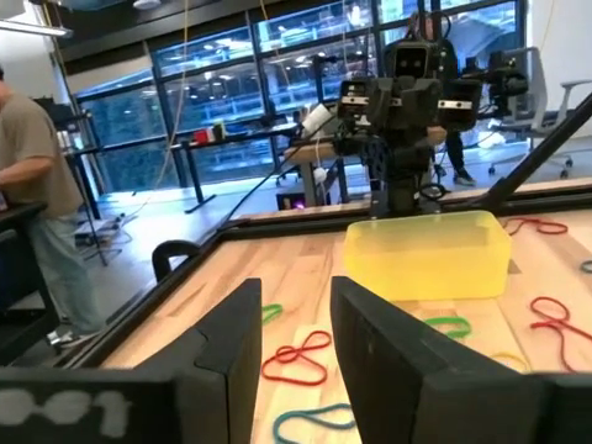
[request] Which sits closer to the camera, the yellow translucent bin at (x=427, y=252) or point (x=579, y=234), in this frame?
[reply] The yellow translucent bin at (x=427, y=252)
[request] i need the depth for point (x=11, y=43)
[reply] 3.72 m
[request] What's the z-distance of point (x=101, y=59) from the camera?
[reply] 4.12 m
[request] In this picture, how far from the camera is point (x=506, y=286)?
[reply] 0.49 m
